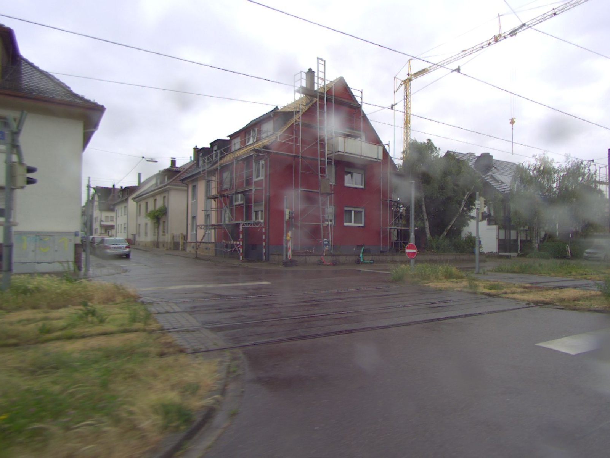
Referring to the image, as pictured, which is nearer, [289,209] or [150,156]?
[289,209]

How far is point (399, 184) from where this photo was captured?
32.0 metres

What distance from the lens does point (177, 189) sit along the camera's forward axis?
41.9m

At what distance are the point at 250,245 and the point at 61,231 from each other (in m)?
11.3

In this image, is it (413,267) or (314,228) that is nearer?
(413,267)

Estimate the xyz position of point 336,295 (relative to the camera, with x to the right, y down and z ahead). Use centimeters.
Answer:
(79, 160, 942)

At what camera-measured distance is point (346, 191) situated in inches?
1053

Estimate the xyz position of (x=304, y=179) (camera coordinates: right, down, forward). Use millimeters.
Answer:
(-29, -3139, 24651)

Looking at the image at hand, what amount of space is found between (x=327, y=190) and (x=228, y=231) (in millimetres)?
8417

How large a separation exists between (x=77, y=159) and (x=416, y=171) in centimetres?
2251

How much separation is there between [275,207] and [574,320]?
17029 mm

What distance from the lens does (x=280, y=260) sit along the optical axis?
20709mm

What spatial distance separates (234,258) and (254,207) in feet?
13.8

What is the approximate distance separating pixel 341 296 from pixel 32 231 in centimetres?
1348

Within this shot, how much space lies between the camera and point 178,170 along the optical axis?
42404mm

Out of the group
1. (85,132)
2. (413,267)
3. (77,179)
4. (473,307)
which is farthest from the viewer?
(85,132)

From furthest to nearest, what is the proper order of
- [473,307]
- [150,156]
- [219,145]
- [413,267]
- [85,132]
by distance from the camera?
[219,145] → [150,156] → [85,132] → [413,267] → [473,307]

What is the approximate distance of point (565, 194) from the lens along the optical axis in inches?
1256

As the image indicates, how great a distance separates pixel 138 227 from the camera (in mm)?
54655

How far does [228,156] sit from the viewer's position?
25308 mm

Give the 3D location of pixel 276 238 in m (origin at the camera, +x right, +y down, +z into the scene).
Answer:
(-1.75, 0.56, 23.41)

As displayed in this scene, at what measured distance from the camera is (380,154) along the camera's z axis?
28.7m

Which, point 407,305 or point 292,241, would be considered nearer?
point 407,305
